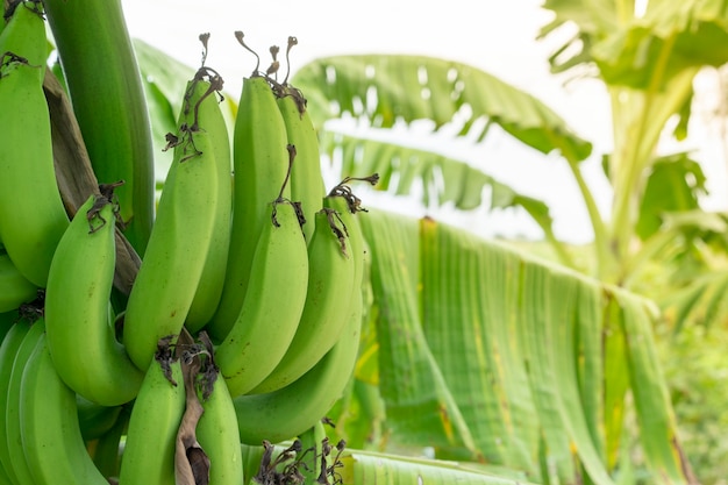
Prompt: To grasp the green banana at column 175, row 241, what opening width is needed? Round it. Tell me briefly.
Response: 0.03 m or so.

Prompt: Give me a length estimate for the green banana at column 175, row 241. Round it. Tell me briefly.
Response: 0.17 m end to end.

